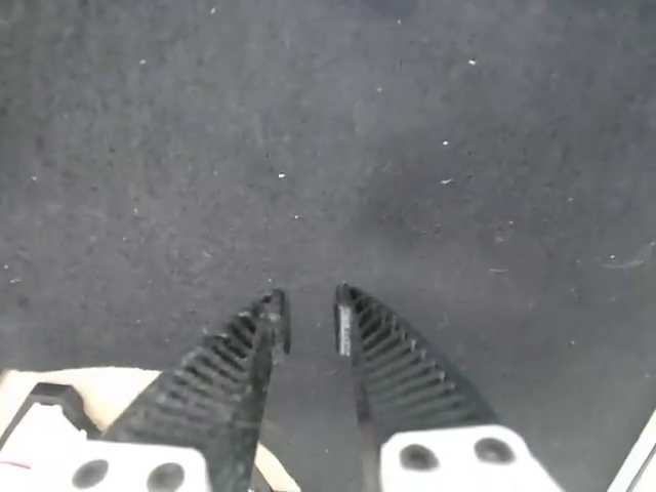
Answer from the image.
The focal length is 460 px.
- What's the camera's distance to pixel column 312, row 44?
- Looks like 5 inches.
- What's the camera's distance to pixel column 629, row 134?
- Looks like 5 inches.
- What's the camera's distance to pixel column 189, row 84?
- Looks like 5 inches.
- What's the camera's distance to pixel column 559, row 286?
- Looks like 6 inches.
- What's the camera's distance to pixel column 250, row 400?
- Looks like 4 inches.
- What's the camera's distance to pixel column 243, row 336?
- Looks like 4 inches.
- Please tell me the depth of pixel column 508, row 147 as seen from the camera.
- Around 5 inches.
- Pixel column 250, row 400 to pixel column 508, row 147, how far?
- Just about 4 inches.
